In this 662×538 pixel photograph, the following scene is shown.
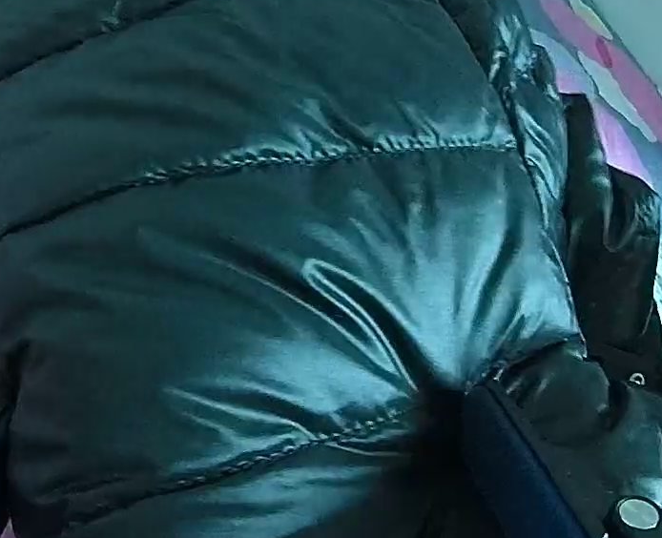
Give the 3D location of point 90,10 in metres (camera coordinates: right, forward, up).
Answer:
(-0.049, 0.106, 0.054)

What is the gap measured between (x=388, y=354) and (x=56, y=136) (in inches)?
2.89

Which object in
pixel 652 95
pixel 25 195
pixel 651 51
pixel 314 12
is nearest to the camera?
pixel 25 195

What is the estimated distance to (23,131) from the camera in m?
0.100

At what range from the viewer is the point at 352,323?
10.2 cm

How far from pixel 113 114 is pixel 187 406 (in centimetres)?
5.4

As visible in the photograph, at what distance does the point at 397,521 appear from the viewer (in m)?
0.098

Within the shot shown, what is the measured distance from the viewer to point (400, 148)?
116mm

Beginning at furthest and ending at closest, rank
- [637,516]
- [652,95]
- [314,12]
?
[652,95] > [314,12] > [637,516]

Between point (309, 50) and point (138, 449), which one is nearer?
point (138, 449)

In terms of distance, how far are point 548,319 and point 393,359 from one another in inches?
1.76

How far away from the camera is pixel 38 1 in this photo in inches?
4.25

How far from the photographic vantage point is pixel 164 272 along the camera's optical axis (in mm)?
91

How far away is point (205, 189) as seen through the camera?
9.8 cm

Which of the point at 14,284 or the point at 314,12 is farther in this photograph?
the point at 314,12

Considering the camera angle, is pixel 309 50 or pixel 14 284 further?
pixel 309 50

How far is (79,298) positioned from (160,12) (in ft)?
0.201

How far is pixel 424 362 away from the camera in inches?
4.30

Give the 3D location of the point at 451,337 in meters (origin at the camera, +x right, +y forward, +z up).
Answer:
(0.024, 0.113, -0.013)

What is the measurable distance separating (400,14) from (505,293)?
0.223ft

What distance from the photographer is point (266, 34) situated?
0.110m

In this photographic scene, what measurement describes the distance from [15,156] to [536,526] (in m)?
0.113

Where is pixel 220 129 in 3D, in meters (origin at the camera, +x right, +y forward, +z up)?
(-0.019, 0.102, 0.025)
